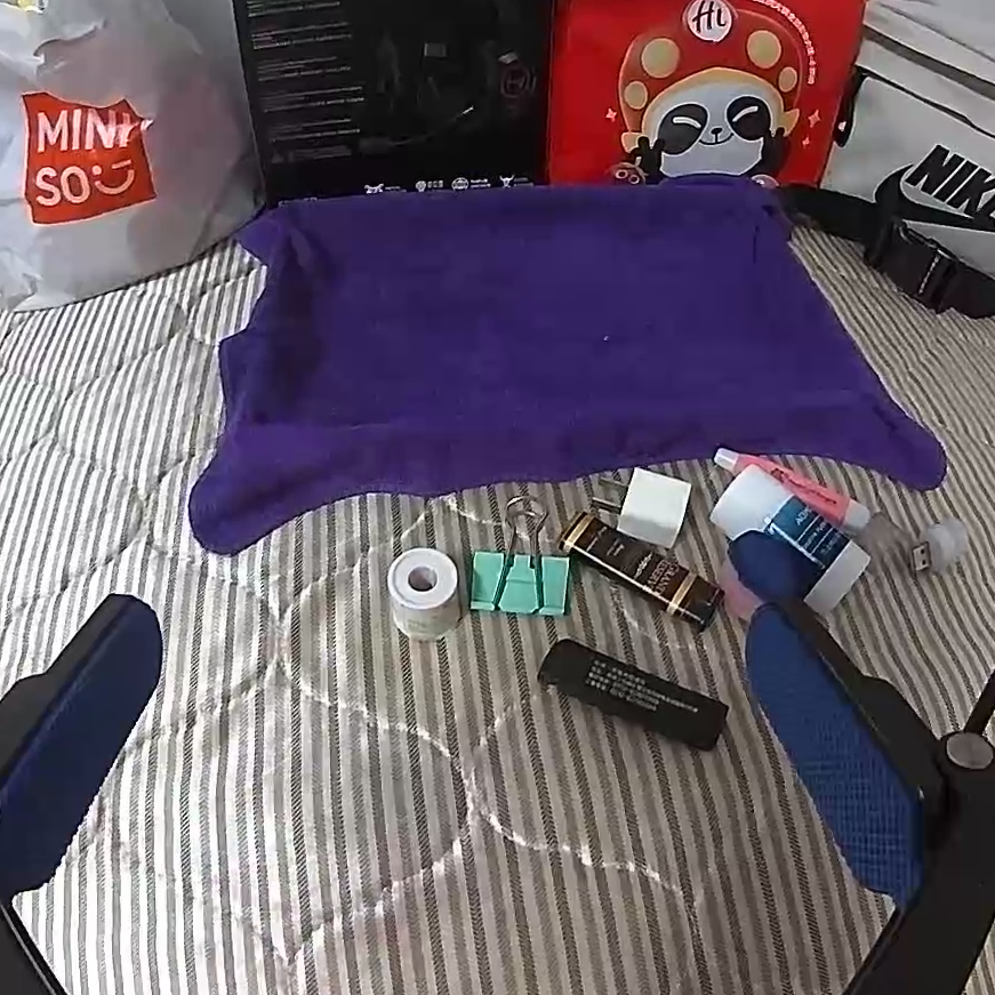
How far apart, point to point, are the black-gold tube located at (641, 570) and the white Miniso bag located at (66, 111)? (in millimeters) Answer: approx 407 millimetres
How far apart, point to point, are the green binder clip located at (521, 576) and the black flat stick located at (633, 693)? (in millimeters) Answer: approx 71 millimetres
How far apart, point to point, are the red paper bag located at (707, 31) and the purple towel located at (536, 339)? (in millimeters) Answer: approx 250 millimetres
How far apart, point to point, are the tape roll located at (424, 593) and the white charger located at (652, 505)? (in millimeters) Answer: approx 110 millimetres
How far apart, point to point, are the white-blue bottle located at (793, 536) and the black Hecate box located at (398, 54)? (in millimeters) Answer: approx 373 millimetres
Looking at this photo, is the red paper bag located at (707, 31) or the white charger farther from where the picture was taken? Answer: The red paper bag is the more distant one.
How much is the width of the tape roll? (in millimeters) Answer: Looks like 31 millimetres.
